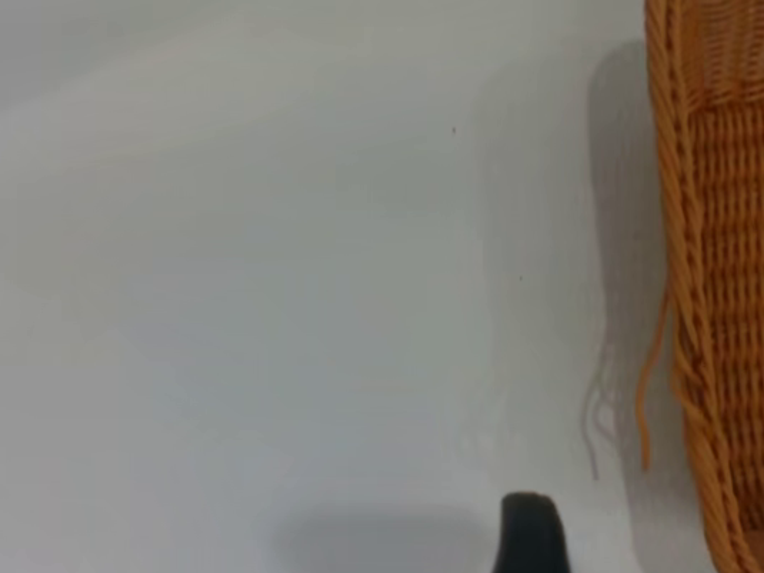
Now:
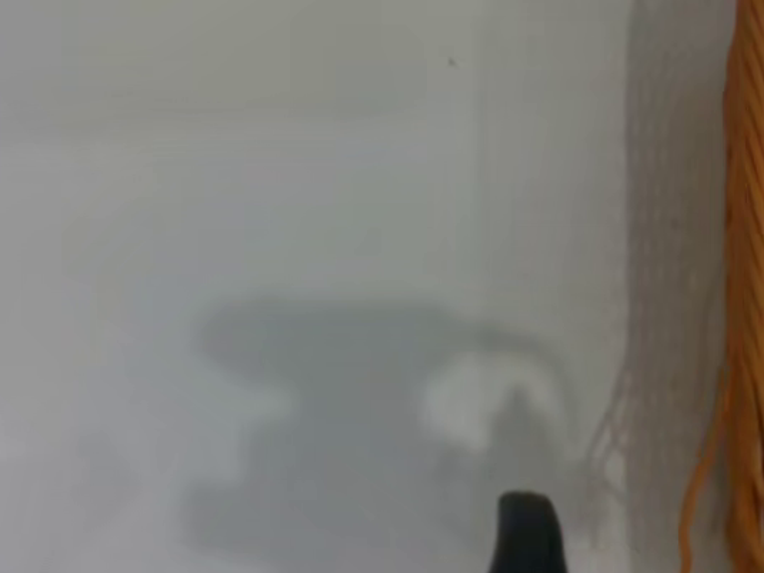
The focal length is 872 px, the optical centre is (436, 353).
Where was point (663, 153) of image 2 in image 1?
[621, 187]
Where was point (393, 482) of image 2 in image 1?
[435, 438]
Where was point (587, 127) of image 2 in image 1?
[562, 173]
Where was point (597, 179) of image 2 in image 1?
[573, 208]
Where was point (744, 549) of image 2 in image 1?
[684, 420]
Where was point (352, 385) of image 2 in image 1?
[399, 368]
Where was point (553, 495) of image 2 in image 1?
[559, 441]
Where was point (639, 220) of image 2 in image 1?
[607, 235]
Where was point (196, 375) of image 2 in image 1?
[284, 367]
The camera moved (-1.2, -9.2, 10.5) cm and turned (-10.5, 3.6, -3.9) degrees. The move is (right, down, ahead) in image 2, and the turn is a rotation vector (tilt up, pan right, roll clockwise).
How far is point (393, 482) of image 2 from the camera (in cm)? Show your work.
Match in image 1: (435, 438)
Lens distortion: small
With the camera's turn undone = (435, 438) rotated by (10.5, -3.6, 3.9) degrees = (380, 276)
Disparity in y = 276 − 482 = -206 px
Pixels from centre = 276 − 353 = -77 px
Depth = (focal length × move down − pixels from centre × move ahead) / disparity = (872 × (-9.2) − (-77) × 10.5) / (-206) = (-8022.4 − (-808.5)) / (-206) = -7213.9 / (-206) = 35.0 cm
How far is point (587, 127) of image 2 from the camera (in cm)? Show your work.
Match in image 1: (562, 173)
Lens distortion: small
With the camera's turn undone = (562, 173) rotated by (10.5, -3.6, 3.9) degrees = (530, 8)
Disparity in y = 8 − 127 = -119 px
Pixels from centre = 8 − 353 = -345 px
Depth = (focal length × move down − pixels from centre × move ahead) / disparity = (872 × (-9.2) − (-345) × 10.5) / (-119) = (-8022.4 − (-3622.5)) / (-119) = -4399.9 / (-119) = 37.0 cm
